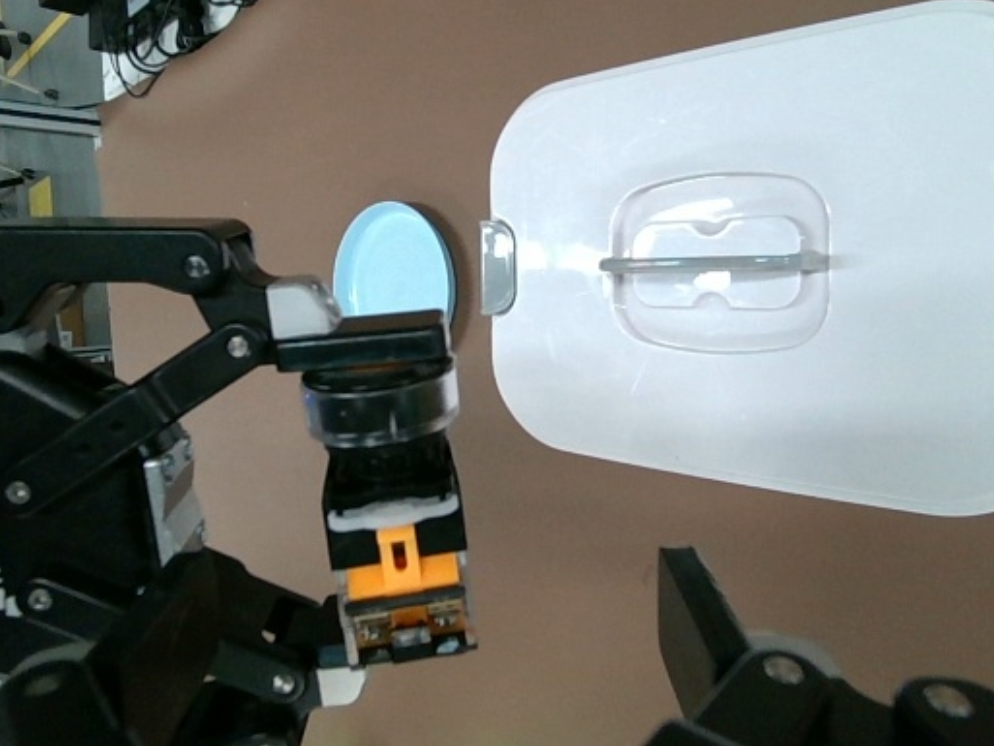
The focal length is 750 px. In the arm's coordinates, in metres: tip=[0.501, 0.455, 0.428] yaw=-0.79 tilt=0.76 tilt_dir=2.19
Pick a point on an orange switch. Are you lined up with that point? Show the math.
Orange switch: pixel (390, 489)
Going straight down, the gripper lands at: (438, 560)
Gap right in the picture ~ -0.006 m
Gap up in the picture ~ 0.016 m
Picture right, in the arm's axes = (cos(yaw), sin(yaw)) = (cos(-0.79), sin(-0.79)) = (0.704, -0.710)
Picture up, in the arm's axes = (-sin(yaw), cos(yaw)) = (0.710, 0.704)
Move = gap right * picture right + gap up * picture up = -0.006 * (0.704, -0.710) + 0.016 * (0.710, 0.704) = (0.007, 0.016) m
Goal = tip + move = (0.501, 0.455) + (0.007, 0.016) = (0.508, 0.471) m
Length of the move = sqrt(0.007**2 + 0.016**2) = 0.017 m
Lined up (within 0.02 m)? 0.017 < 0.02, so yes
